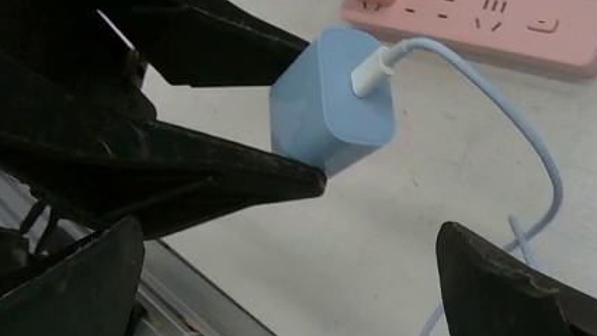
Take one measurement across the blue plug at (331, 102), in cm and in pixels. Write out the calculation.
Actual size ~ 4.9 cm
Endpoints: (328, 30), (335, 173)
Size in pixels = sqrt((335 - 328)**2 + (173 - 30)**2) = 143 px
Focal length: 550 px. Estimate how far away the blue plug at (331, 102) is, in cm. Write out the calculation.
Depth = focal length * actual size / size in pixels = 550 * 4.9 / 143 = 18.8 cm
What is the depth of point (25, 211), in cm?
68.6
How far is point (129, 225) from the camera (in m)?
0.144
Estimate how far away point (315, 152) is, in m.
0.186
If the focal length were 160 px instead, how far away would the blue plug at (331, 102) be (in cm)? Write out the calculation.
Depth = focal length * actual size / size in pixels = 160 * 4.9 / 143 = 5.5 cm
